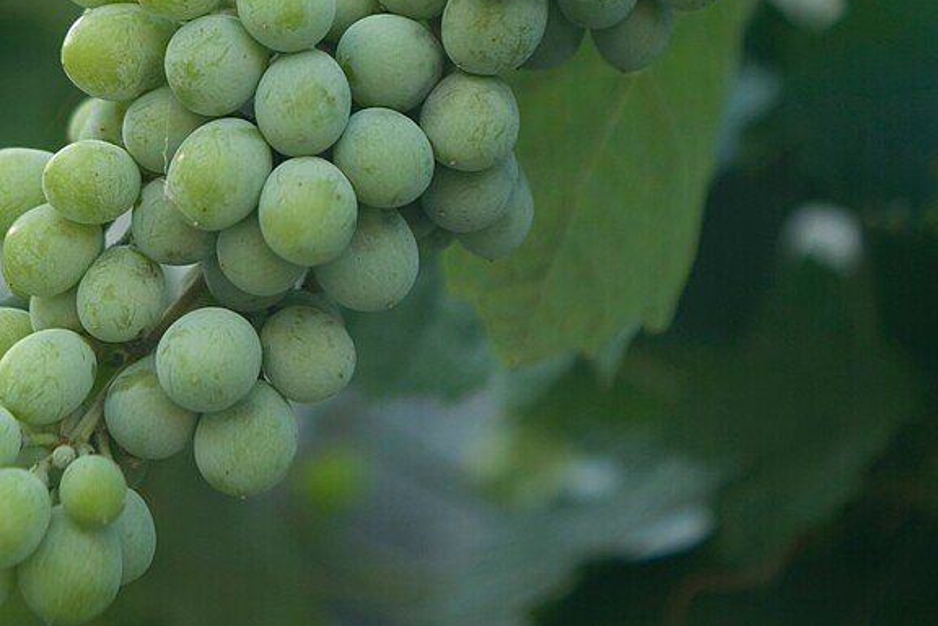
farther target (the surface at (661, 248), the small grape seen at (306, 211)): surface at (661, 248)
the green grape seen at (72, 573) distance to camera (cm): 31.3
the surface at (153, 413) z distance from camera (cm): 32.7
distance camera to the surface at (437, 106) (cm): 34.0
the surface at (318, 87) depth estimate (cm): 32.9
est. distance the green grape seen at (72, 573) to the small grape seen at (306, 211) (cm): 5.4
